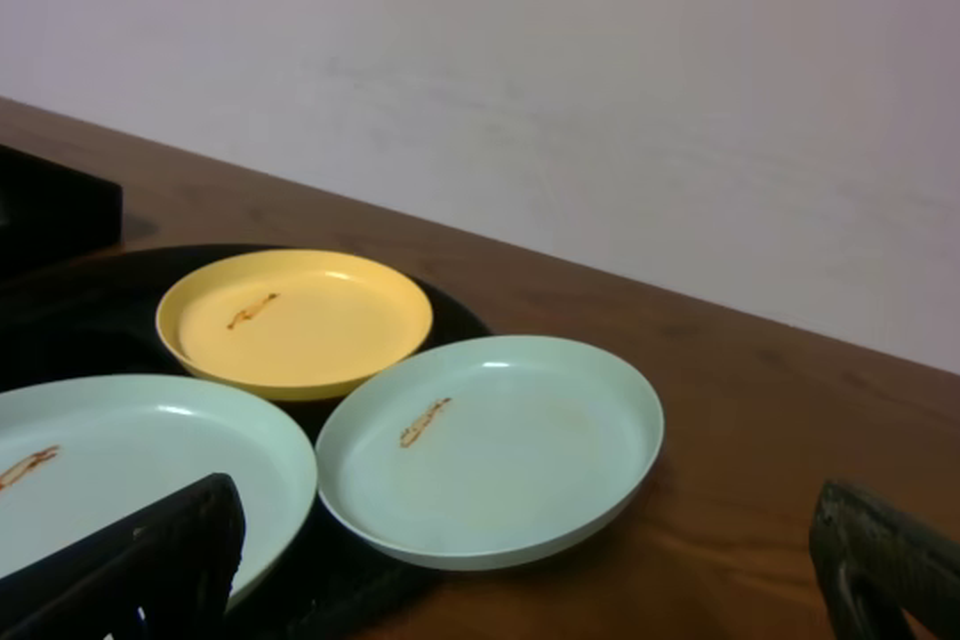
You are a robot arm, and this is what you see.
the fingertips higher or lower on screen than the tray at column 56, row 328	lower
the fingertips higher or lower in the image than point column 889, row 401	lower
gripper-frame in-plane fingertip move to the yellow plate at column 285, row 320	17.5 cm left, then 10.8 cm down
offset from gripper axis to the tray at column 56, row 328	30.9 cm left, then 9.2 cm down
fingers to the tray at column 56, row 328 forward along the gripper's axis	26.7 cm
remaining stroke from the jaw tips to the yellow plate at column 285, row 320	31.4 cm
